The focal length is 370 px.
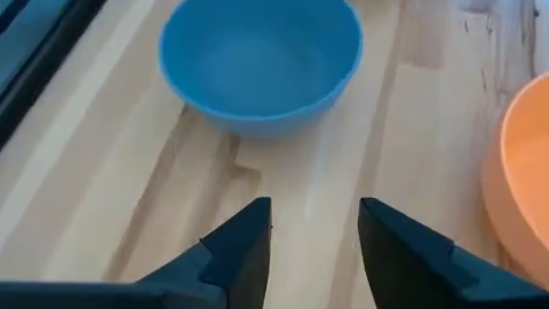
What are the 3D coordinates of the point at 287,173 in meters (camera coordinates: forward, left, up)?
(0.299, -0.011, -0.015)

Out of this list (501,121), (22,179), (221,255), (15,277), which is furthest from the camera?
(22,179)

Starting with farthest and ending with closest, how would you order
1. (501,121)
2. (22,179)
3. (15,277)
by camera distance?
(22,179) > (15,277) > (501,121)

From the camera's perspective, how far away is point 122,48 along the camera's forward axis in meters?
0.378

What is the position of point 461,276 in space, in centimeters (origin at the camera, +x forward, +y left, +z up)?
(6.1, -3.1, -2.0)

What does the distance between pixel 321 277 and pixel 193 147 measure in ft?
0.490

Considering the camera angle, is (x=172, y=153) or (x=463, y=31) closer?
(x=172, y=153)

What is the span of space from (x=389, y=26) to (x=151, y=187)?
272 mm

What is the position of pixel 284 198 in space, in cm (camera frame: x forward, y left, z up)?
(28.9, -0.8, -3.4)

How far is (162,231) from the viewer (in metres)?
0.284

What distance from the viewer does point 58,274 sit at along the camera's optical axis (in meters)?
0.276

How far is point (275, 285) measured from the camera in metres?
0.260

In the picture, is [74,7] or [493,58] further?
[74,7]

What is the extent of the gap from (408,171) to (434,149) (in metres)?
0.030

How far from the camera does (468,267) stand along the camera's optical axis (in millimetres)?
64

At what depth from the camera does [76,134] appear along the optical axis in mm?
333

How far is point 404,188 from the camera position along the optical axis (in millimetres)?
286

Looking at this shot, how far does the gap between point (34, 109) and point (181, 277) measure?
1.186 ft

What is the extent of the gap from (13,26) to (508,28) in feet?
5.792

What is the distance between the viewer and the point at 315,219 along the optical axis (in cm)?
28.0

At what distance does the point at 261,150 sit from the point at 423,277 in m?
0.248

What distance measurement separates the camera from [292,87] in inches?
12.90

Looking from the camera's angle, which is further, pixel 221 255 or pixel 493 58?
pixel 493 58
